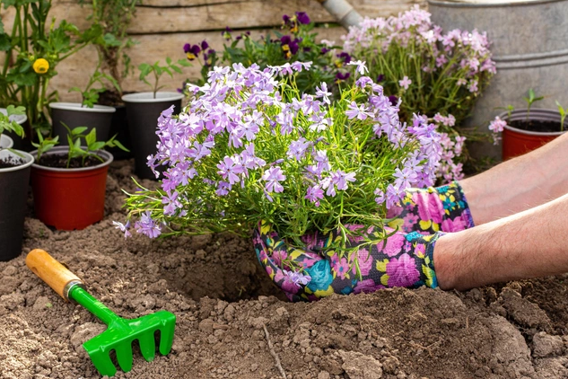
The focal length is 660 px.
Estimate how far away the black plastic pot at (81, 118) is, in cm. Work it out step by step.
Edge pixels: (49, 111), (115, 111)
Actual span ≈ 23.6 cm
Apparent span = 115 − 49 = 66 px
Depth = focal length × actual span ÷ apparent span = 660 × 23.6 ÷ 66 = 236.0 cm
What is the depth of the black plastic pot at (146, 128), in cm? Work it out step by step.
Edge pixels: (152, 92), (152, 179)
Actual span ≈ 32.9 cm
Apparent span = 179 − 92 = 87 px
Depth = focal length × actual span ÷ apparent span = 660 × 32.9 ÷ 87 = 249.6 cm
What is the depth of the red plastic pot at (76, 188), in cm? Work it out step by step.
Edge pixels: (65, 145), (65, 230)
Actual span ≈ 27.6 cm
Apparent span = 230 − 145 = 85 px
Depth = focal length × actual span ÷ apparent span = 660 × 27.6 ÷ 85 = 214.3 cm
